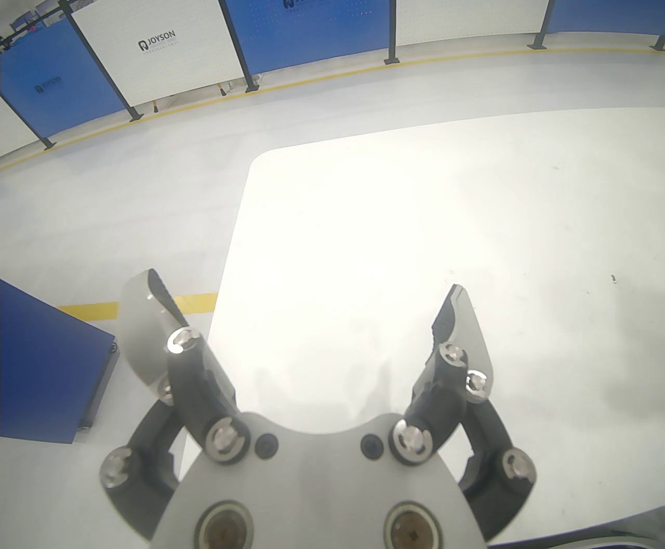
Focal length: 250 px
So how far away from us is the surface at (368,93) in this picture?
(1) 0.84 metres
(2) 3.43 metres
(3) 2.15 metres
(4) 1.35 metres
=> (3)
What's the distance between the surface at (182,258) and the surface at (174,223)?
(1) 0.15 metres
(2) 0.23 metres
(3) 0.33 metres
=> (3)
If you measured straight from the surface at (539,27) to the surface at (457,346) with a ruler, what would you get?
(1) 15.54 metres
(2) 1.83 metres
(3) 3.74 metres
(4) 7.62 metres
=> (3)
Are the camera and the surface at (457,346) separated by more than 0.04 metres?
(1) Yes
(2) No
=> (1)
Distance from the surface at (214,62) to the surface at (118,50)?
(1) 1.56 metres
(2) 0.57 metres
(3) 0.94 metres
(4) 2.58 metres
=> (3)
Which is farther away in this picture, the surface at (182,258) or the surface at (118,50)?
(1) the surface at (118,50)
(2) the surface at (182,258)
=> (1)
Is the surface at (174,223) nearer the camera than the surface at (214,62), or is it the reverse?
(1) the surface at (174,223)
(2) the surface at (214,62)
=> (1)
is the surface at (539,27) closer than 4 metres to the camera
(1) Yes
(2) No
=> (1)
